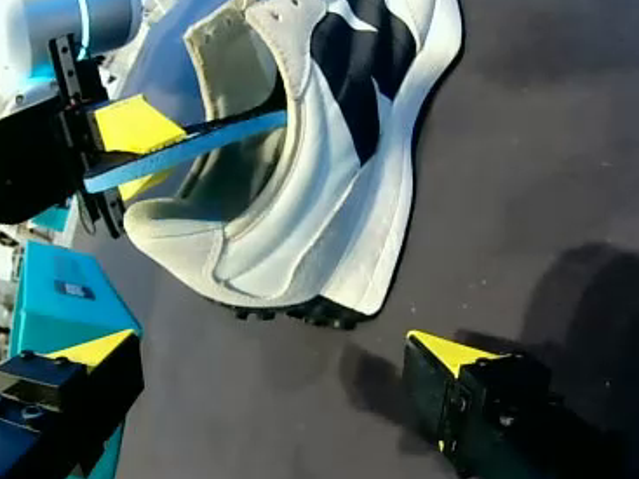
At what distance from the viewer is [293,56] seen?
13.0 centimetres

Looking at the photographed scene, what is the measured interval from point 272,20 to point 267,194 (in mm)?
70

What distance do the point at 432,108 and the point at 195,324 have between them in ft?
0.828

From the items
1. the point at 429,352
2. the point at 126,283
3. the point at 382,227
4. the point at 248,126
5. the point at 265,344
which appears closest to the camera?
the point at 429,352

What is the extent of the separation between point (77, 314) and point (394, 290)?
33.5 centimetres

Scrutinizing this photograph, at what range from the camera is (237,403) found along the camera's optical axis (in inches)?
9.62

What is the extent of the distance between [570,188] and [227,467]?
0.279 m

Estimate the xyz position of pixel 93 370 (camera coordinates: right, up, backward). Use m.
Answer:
(-0.050, -0.032, -0.069)

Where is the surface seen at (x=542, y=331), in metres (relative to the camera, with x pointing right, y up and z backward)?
(0.094, -0.041, -0.132)

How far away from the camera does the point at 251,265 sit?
0.145 m

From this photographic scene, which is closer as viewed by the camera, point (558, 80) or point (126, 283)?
point (558, 80)

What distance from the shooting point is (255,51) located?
172 millimetres

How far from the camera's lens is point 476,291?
15.7cm

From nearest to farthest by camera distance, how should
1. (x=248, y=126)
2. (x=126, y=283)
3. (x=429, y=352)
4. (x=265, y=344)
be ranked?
(x=429, y=352)
(x=248, y=126)
(x=265, y=344)
(x=126, y=283)

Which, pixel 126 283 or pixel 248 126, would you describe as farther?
pixel 126 283

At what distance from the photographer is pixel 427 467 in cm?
14.7

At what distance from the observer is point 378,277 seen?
178mm

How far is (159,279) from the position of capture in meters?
0.374

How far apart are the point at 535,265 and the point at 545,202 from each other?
28mm

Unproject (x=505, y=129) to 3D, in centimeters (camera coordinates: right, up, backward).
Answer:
(9.4, 5.1, -16.1)

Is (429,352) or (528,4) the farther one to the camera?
(528,4)

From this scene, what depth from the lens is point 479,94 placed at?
17.3 centimetres

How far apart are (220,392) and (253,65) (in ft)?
0.758
